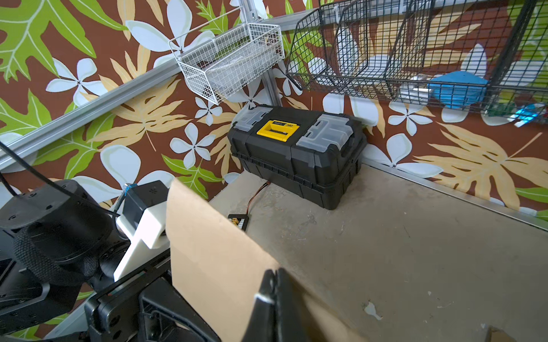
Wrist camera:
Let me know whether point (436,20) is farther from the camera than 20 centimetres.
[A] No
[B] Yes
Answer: B
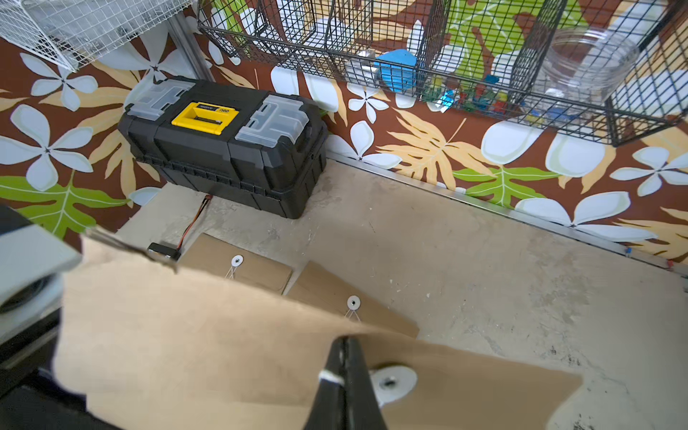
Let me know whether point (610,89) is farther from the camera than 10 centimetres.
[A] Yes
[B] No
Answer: A
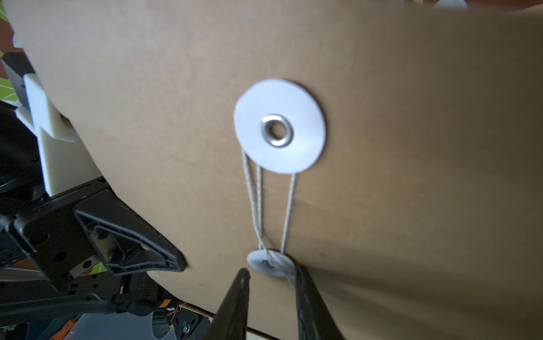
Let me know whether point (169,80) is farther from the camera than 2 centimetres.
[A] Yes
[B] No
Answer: A
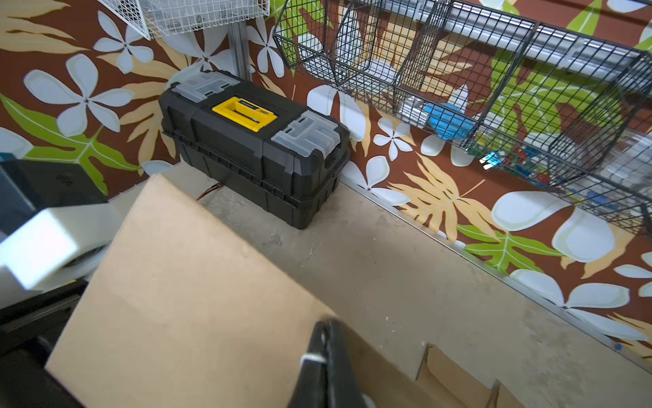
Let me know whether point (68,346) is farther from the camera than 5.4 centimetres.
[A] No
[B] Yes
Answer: B
